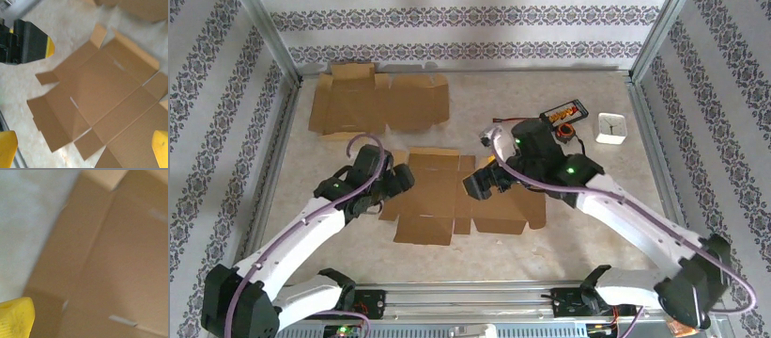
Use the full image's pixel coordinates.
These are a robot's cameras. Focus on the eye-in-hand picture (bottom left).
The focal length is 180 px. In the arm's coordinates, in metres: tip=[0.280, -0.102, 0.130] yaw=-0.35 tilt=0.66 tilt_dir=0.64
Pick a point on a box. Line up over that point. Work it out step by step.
Box: at (138, 254)
Spot straight below the gripper: (69, 280)
Offset right in the picture ≈ 0.089 m
Offset up in the picture ≈ 0.030 m
Picture right, in the arm's axes = (cos(yaw), sin(yaw)) = (cos(-0.35), sin(-0.35)) = (0.939, -0.343)
Picture up, in the arm's axes = (-sin(yaw), cos(yaw)) = (0.343, 0.939)
Move = offset right · picture right + offset up · picture up = 0.089 · (0.939, -0.343) + 0.030 · (0.343, 0.939) = (0.094, -0.002) m
New position = tip + move = (0.280, -0.102) + (0.094, -0.002) = (0.374, -0.104) m
Length of the move = √(0.094² + (-0.002)²) = 0.094 m
Lined up to begin with (within 0.02 m)? 0.094 ≥ 0.02, so no
